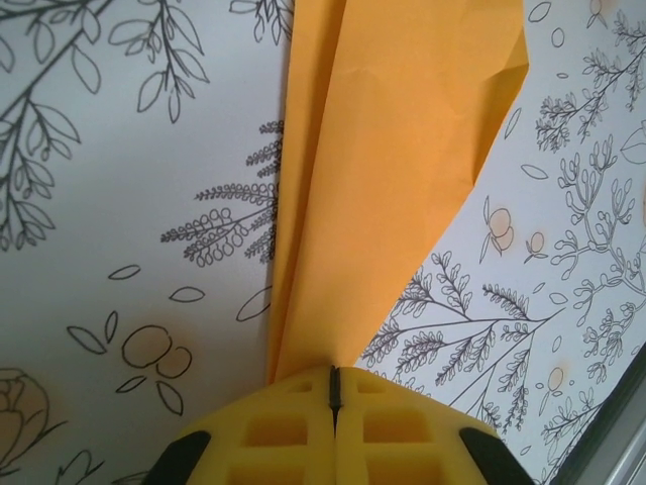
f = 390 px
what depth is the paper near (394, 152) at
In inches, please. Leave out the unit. 3.7
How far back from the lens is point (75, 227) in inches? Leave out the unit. 2.6
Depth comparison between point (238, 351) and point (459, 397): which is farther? point (459, 397)
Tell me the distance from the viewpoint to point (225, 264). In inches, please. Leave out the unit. 3.2
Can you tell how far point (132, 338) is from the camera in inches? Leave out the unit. 2.9
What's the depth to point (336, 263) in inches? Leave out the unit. 3.6
